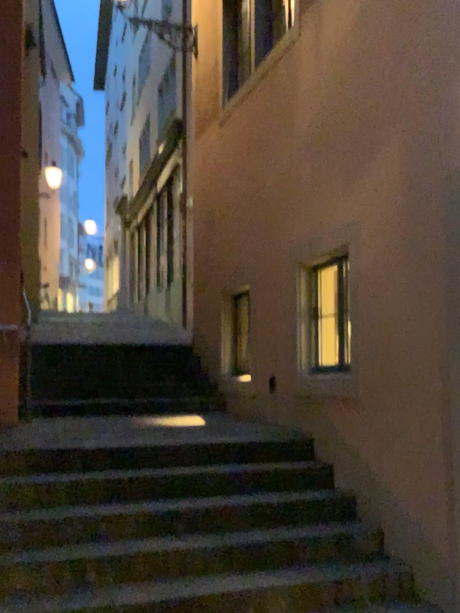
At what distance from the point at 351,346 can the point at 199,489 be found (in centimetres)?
142

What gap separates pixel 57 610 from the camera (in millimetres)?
3570

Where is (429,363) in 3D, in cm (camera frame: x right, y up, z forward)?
(114, -33, 407)

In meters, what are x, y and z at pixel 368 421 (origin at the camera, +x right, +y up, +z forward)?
(0.91, -0.76, 4.70)

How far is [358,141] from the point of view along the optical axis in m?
4.95

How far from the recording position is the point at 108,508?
14.8 ft

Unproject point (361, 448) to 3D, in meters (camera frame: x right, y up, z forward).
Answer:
(0.88, -0.95, 4.78)

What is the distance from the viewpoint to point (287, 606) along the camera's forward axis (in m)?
3.85

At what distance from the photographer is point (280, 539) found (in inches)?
172

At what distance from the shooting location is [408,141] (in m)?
4.35

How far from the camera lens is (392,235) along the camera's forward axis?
450 centimetres

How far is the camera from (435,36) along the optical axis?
4.13m

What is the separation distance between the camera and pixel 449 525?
12.5 feet
